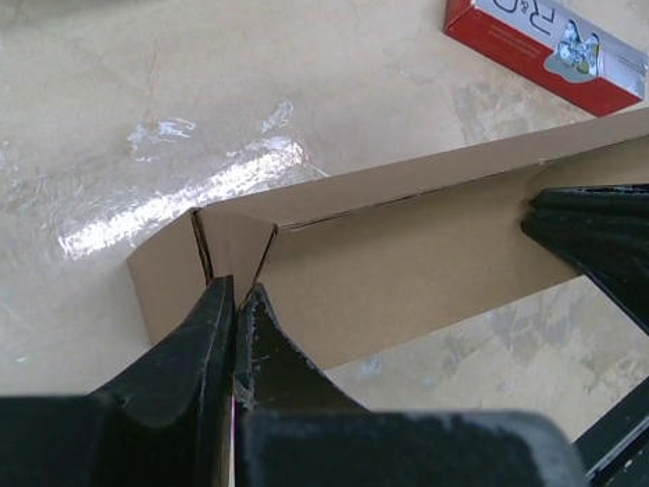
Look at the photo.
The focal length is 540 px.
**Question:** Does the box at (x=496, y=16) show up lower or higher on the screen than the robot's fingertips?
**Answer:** Higher.

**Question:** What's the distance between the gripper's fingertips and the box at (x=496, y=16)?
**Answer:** 372 millimetres.

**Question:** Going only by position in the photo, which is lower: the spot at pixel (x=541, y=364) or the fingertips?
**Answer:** The spot at pixel (x=541, y=364).

